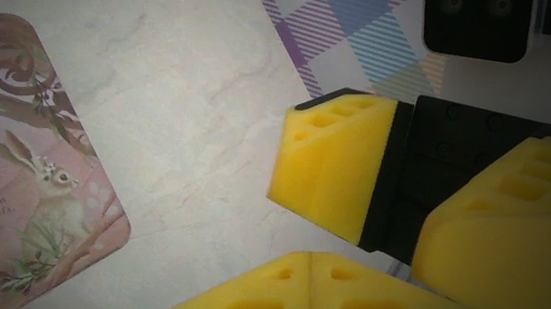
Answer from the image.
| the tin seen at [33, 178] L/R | left |
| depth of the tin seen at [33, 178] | 10.2 inches |
